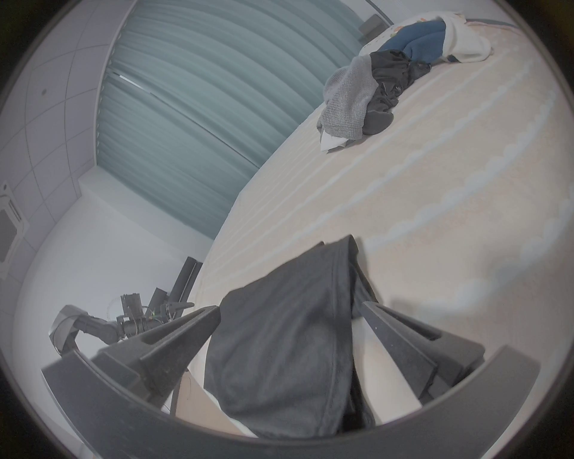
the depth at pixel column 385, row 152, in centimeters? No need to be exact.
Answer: 19 centimeters
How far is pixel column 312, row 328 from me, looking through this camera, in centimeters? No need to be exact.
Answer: 12 centimeters
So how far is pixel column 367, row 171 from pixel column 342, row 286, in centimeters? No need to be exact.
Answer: 16 centimeters
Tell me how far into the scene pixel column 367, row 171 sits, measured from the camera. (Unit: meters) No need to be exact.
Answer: 0.20 meters
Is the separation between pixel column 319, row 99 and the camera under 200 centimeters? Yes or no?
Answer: Yes
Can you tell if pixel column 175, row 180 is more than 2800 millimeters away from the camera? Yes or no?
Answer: No
